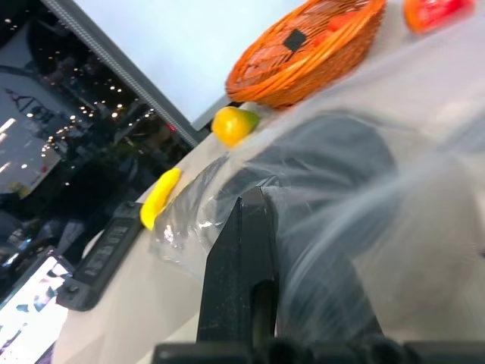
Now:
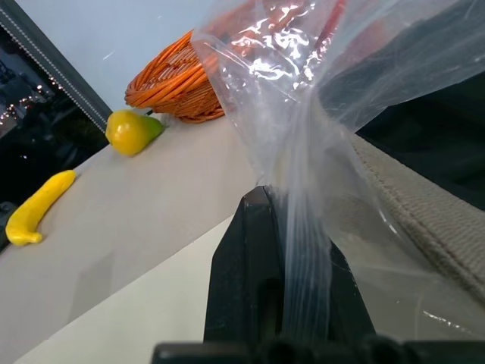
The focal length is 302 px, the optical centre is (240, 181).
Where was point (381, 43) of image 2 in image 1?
out of view
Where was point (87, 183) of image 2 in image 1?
[196, 176]
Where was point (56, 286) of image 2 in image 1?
hidden
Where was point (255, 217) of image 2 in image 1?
on the gripper
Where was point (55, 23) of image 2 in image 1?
[137, 47]
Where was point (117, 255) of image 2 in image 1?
hidden
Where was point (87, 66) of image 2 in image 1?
[164, 80]
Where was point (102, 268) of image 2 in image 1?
hidden
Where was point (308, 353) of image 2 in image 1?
on the gripper
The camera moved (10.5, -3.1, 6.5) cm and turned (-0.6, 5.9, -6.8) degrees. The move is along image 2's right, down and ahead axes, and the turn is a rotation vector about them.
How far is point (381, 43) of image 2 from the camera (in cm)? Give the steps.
Same point in image 1: out of view, so can't triangulate
Depth by eye ≈ 15.9 cm
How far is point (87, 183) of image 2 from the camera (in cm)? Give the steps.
Same point in image 1: (196, 176)
Lens distortion: small
Without the rotation = (196, 176) rotated by (0.6, -5.9, 6.8) degrees = (165, 166)
Disparity in x = 165 - 87 = 78 px
Pixels from centre = 165 - 240 = -75 px
Depth = (focal length × move right - pixels from centre × move ahead) / disparity = (302 × 10.5 - (-75) × 6.5) / 78 = (3171 - (-487.5)) / 78 = 3658.5 / 78 = 46.9 cm
